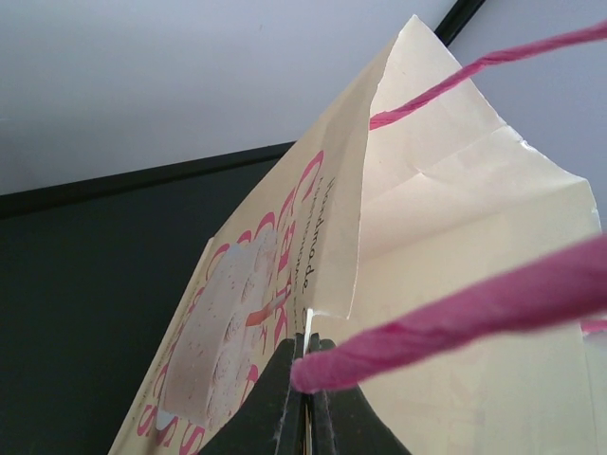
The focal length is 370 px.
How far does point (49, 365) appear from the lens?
299 millimetres

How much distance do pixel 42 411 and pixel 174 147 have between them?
31.2cm

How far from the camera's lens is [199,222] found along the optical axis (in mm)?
448

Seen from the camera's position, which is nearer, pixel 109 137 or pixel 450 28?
pixel 109 137

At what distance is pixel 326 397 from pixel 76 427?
0.314m

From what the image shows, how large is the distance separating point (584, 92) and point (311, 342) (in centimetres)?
66.4

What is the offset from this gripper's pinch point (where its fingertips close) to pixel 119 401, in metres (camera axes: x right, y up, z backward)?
(-0.155, -0.111, -0.212)

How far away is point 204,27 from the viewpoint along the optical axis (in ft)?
1.168

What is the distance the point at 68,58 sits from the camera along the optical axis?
0.993ft

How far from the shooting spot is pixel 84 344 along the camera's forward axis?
319 millimetres

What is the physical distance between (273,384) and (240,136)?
513 millimetres

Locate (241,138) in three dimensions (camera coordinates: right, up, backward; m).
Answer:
(-0.093, 0.134, -0.548)

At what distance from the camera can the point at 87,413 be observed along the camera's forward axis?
0.962 feet

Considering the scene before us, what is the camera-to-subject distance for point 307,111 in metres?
0.600

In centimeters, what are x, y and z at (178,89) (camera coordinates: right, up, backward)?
(-13.6, 15.2, -40.1)

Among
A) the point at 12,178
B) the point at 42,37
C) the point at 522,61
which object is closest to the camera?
the point at 42,37

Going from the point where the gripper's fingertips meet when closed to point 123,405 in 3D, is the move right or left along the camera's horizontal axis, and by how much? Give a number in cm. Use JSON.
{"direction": "left", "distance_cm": 15.2}

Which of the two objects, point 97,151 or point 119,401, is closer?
point 119,401

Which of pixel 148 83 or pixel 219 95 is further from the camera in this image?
pixel 219 95

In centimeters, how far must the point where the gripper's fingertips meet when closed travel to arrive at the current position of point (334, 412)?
3.9

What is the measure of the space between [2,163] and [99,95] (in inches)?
4.33

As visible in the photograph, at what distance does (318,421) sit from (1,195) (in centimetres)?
43.4

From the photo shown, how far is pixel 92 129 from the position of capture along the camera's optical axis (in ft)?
1.225

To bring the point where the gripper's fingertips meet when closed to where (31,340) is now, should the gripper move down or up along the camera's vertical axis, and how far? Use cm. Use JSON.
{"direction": "down", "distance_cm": 5.9}

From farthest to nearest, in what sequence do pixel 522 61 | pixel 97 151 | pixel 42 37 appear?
pixel 522 61, pixel 97 151, pixel 42 37

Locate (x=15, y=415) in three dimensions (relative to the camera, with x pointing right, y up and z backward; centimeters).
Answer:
(-21.4, -13.8, -27.3)

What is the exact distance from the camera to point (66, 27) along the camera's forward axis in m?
0.283
